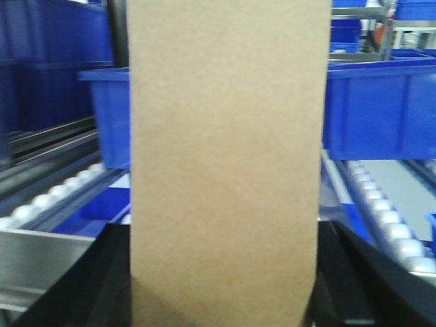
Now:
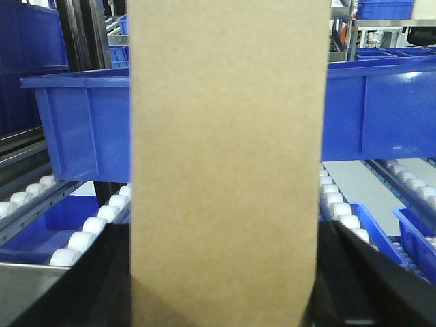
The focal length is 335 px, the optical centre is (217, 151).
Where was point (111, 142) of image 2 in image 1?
hidden
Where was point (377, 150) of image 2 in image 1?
[414, 150]
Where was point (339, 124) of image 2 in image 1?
[378, 123]
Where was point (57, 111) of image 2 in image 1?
[109, 103]
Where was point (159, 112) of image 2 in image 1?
moved
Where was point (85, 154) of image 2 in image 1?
hidden
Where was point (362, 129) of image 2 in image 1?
[401, 128]
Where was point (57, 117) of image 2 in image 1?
[108, 109]
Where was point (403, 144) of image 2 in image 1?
out of view
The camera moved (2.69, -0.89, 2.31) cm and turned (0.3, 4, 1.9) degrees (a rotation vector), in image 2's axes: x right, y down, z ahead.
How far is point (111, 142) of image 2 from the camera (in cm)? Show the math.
Same point in image 1: hidden, so can't triangulate
Depth ≈ 54.7 cm
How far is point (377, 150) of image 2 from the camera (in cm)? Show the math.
Same point in image 1: (414, 150)
Lens distortion: small
Without the rotation = (414, 150) rotated by (-0.3, -4, -1.9) degrees = (384, 146)
Disparity in x = 384 − 377 = 7 px, too small to triangulate
Depth ≈ 63.1 cm
